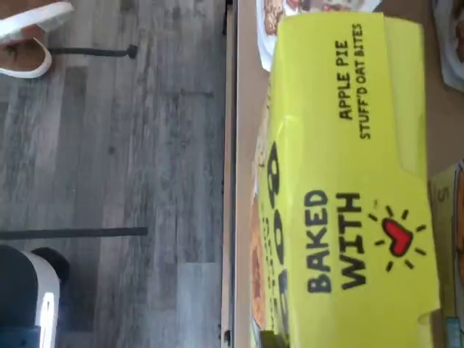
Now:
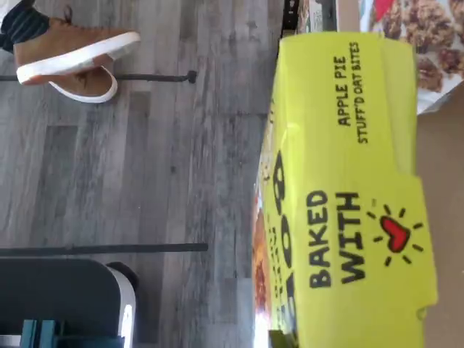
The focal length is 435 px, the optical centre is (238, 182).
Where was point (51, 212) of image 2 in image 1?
out of view
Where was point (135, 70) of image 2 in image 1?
[71, 44]
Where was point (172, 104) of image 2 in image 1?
[112, 81]
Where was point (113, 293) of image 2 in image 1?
[29, 281]
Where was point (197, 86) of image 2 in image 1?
[138, 62]
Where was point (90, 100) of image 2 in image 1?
[21, 75]
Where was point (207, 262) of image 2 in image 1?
[147, 246]
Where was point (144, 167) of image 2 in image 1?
[80, 148]
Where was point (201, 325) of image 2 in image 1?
[140, 312]
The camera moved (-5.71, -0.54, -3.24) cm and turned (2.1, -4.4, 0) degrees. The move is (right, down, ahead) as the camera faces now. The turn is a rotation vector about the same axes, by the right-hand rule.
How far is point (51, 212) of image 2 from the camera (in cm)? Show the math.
Same point in image 1: out of view, so can't triangulate
Depth by eye ≈ 107.4 cm
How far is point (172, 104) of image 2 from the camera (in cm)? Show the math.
Same point in image 1: (112, 81)
Lens distortion: small
Corrected for the turn = (112, 81) rotated by (-2.1, 4.4, 0) degrees = (148, 99)
Disparity in x = 148 − 172 = -24 px
Pixels from centre = 148 − 238 = -90 px
Depth = (focal length × move right − pixels from centre × move ahead) ÷ disparity = (435 × (-5.71) − (-90) × (-3.24)) ÷ (-24) = (-2483.85 − 291.6) ÷ (-24) = -2775.45 ÷ (-24) = 115.6 cm
